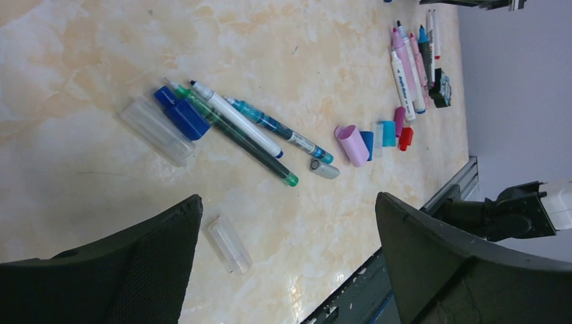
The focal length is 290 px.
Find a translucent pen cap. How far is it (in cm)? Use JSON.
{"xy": [141, 116], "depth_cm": 15.0}
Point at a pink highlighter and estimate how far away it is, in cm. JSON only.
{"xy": [398, 43], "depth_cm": 38.2}
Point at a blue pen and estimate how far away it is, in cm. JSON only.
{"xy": [253, 114], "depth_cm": 20.4}
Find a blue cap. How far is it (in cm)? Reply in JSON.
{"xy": [390, 140], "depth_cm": 35.4}
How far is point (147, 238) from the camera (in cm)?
8.9
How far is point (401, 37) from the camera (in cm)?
38.5
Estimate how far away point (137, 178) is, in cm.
15.5
